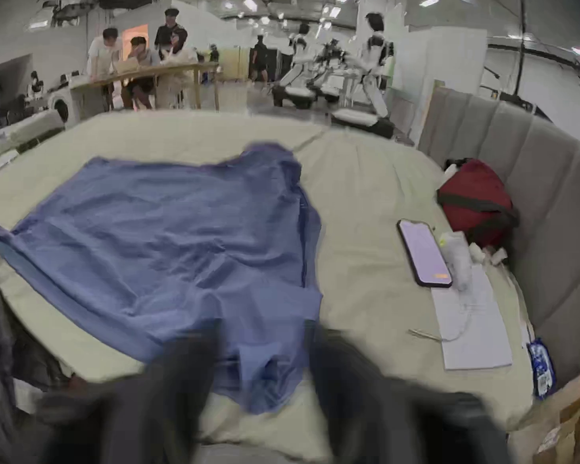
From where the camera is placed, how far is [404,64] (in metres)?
2.65

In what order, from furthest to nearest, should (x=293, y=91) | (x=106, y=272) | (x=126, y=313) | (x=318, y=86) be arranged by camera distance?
(x=318, y=86) → (x=293, y=91) → (x=106, y=272) → (x=126, y=313)

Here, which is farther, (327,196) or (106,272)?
(327,196)

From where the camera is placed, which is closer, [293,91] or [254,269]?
[254,269]

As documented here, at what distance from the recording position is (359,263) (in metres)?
0.34

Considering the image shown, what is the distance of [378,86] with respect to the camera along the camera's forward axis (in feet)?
6.60

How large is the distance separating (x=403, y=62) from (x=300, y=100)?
6.183ft

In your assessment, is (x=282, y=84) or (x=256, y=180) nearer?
(x=256, y=180)

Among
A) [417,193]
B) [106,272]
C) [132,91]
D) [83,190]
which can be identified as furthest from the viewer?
[132,91]

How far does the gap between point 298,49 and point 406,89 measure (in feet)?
5.91

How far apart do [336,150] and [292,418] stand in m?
0.73

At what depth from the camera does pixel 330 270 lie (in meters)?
0.32

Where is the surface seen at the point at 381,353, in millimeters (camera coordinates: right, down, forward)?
(112, 144, 233)

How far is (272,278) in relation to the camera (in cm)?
29.1

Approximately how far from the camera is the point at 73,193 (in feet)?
1.15

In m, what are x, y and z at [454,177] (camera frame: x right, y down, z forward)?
(0.461, -0.145, 0.511)

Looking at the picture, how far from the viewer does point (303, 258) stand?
0.33 metres

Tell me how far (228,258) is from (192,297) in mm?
78

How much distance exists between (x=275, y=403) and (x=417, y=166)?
84.3cm

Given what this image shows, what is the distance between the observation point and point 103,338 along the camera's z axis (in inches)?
7.05

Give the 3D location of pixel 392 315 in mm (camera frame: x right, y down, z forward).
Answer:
(142, 113, 276)

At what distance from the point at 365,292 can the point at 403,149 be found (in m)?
0.83

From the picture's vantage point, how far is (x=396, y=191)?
54.9cm
